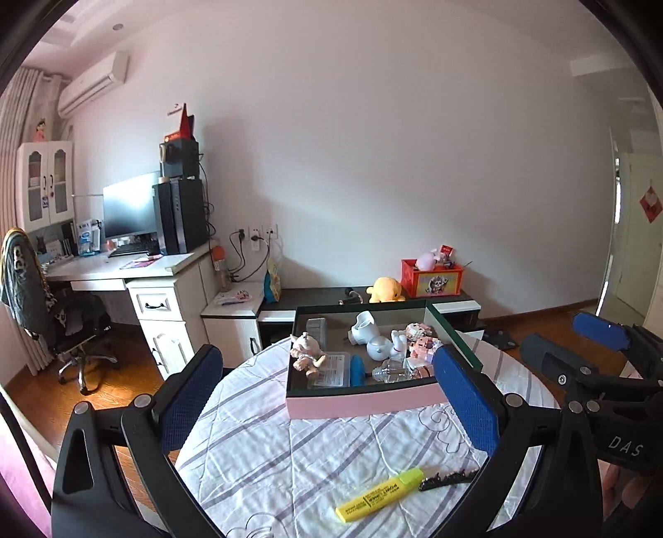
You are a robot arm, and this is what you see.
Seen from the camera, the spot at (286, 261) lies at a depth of 1.447 meters.
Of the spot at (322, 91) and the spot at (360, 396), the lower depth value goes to the spot at (360, 396).
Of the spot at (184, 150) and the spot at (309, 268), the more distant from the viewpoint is the spot at (309, 268).
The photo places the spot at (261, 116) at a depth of 1.192 meters.
